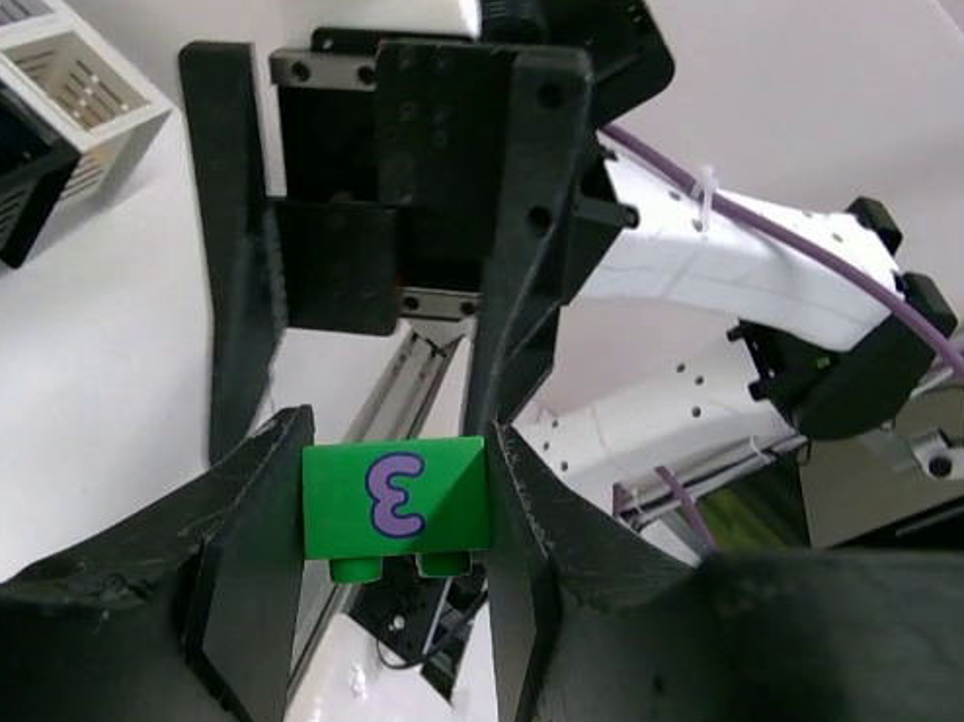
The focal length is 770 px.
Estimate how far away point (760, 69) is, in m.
0.665
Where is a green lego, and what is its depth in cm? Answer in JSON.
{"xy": [377, 498], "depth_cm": 13.1}
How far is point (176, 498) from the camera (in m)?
0.099
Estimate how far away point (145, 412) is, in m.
0.582
